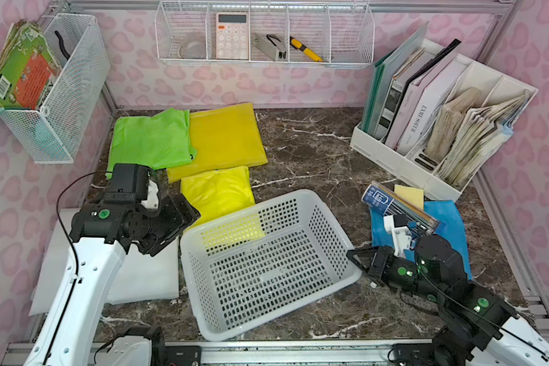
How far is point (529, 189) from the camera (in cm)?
95.1
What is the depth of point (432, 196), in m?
0.984
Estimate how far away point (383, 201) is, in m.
0.926
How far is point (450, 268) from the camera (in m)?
0.575
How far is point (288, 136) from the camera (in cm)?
115.5
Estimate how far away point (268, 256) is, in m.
0.890
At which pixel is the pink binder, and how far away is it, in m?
(427, 96), 0.903 m
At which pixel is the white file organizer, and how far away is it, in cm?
(427, 103), 90.7 cm
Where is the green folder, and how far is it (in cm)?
(385, 66), 88.2 cm
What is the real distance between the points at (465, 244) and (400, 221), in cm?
28.2
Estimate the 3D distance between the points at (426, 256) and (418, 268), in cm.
3.7
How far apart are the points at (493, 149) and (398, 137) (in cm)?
23.2
